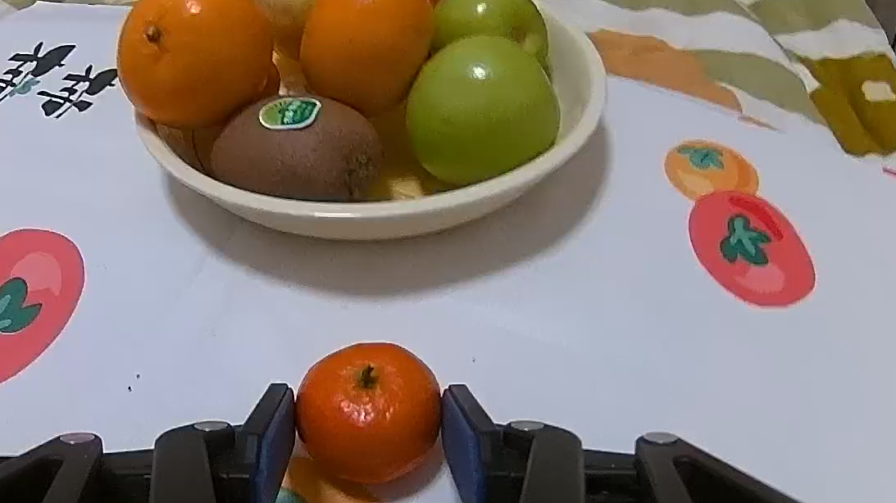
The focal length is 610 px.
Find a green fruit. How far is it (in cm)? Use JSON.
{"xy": [484, 111], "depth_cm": 20.0}
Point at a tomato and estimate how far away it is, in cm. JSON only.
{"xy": [6, 306], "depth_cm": 21.6}
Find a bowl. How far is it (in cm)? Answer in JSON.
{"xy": [575, 62], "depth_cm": 25.0}
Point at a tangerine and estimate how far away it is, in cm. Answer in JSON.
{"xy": [197, 40], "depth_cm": 19.9}
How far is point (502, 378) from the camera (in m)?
0.18
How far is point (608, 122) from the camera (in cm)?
26.7
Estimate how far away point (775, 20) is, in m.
0.70
